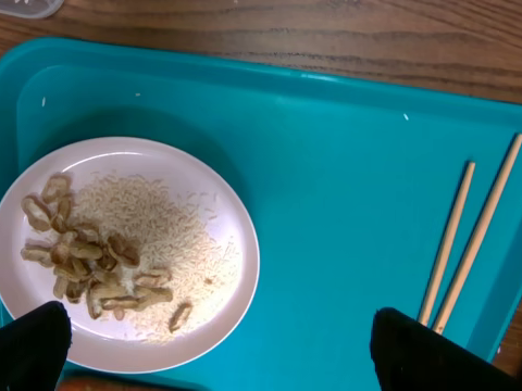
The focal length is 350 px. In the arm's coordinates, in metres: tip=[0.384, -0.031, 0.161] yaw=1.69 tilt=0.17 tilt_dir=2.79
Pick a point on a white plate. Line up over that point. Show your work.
White plate: at (106, 351)
Where the gripper would land: (204, 177)
Gap right in the image ≈ -0.080 m
Gap up in the image ≈ -0.144 m
Image right, in the arm's axes = (cos(yaw), sin(yaw)) = (cos(1.69), sin(1.69)) = (-0.119, 0.993)
Image up, in the arm's axes = (-sin(yaw), cos(yaw)) = (-0.993, -0.119)
Move = gap right · image right + gap up · image up = -0.080 · (-0.119, 0.993) + (-0.144) · (-0.993, -0.119) = (0.153, -0.062) m
Goal = tip + move = (0.384, -0.031) + (0.153, -0.062) = (0.537, -0.093) m
Distance to move = √(0.153² + (-0.062)²) = 0.165 m
Lined up before the move (within 0.02 m)? 0.165 ≥ 0.02, so no
